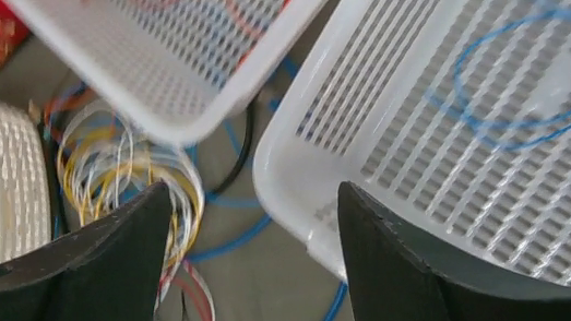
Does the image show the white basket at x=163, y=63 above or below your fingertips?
above

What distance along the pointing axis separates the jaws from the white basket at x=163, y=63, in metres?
0.230m

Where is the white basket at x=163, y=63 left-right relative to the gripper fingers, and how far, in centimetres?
left by 9.1cm

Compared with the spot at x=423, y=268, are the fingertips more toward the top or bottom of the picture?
top

